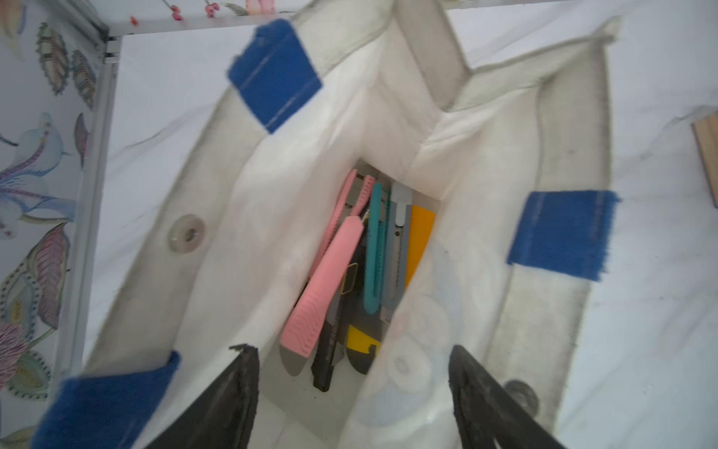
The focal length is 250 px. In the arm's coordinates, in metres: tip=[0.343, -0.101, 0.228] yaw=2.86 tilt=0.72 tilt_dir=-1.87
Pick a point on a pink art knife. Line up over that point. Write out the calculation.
Pink art knife: pixel (330, 279)
Spot straight below the gripper: (353, 312)
Gap right in the picture ≈ -0.025 m
Gap up in the picture ≈ 0.032 m
Picture right, in the arm's axes = (cos(yaw), sin(yaw)) = (cos(2.86), sin(2.86)) = (-0.961, 0.278)
Picture up, in the arm's axes = (-sin(yaw), cos(yaw)) = (-0.278, -0.961)
Move = gap right × picture right + gap up × picture up = -0.025 × (-0.961, 0.278) + 0.032 × (-0.278, -0.961) = (0.015, -0.038) m
New position = tip + move = (0.343, -0.101) + (0.015, -0.038) = (0.358, -0.139) m
Length of the move = √(0.015² + (-0.038)²) = 0.041 m
Already lined up (within 0.02 m)? 0.041 ≥ 0.02, so no
